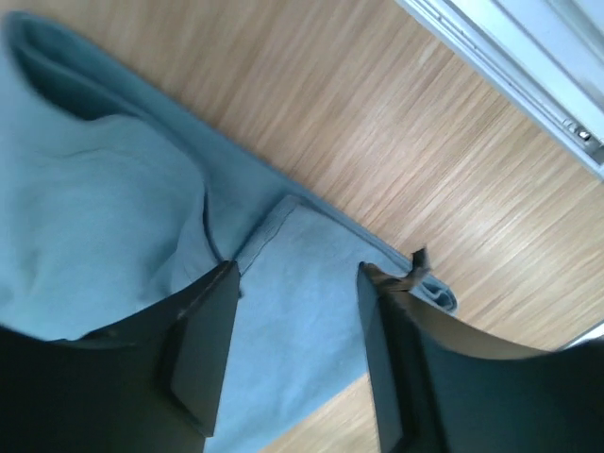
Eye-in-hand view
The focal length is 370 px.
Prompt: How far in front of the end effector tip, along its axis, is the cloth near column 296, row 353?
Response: 7 mm.

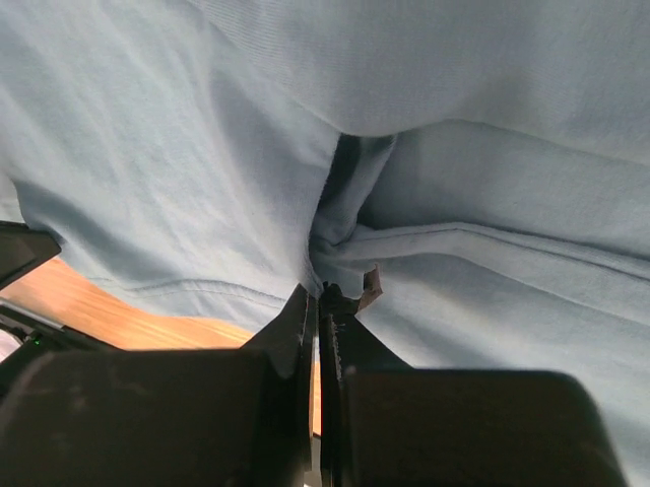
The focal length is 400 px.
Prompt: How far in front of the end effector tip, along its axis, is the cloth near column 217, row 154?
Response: 30 mm.

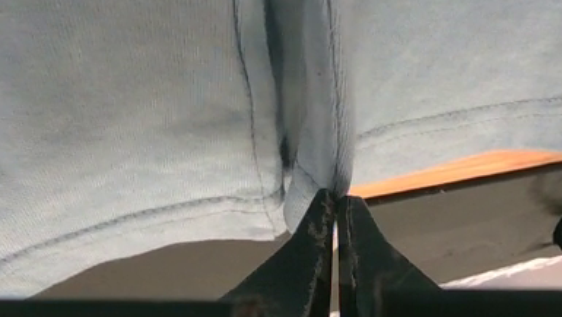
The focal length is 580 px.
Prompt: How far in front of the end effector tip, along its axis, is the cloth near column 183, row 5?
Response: 7 mm.

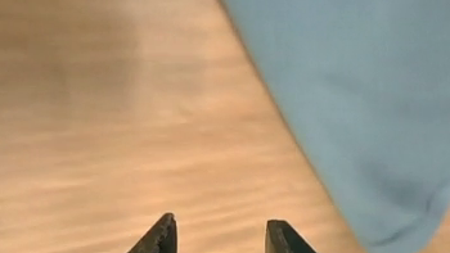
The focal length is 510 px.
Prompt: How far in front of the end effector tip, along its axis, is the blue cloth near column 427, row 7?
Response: 105 mm.

